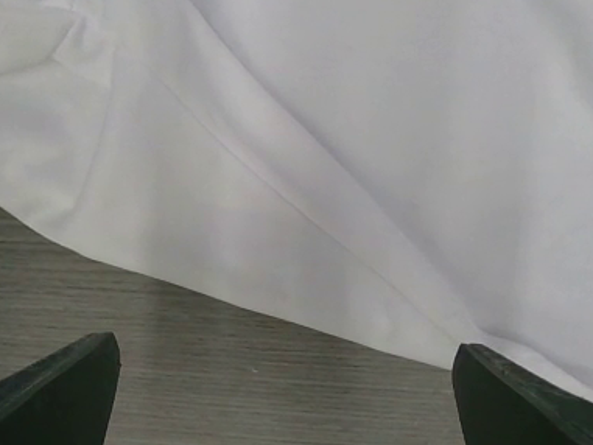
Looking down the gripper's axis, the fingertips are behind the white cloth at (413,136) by 4.7 in.
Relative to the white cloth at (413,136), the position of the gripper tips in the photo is lower.
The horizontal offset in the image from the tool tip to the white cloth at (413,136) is 2.0 in right.
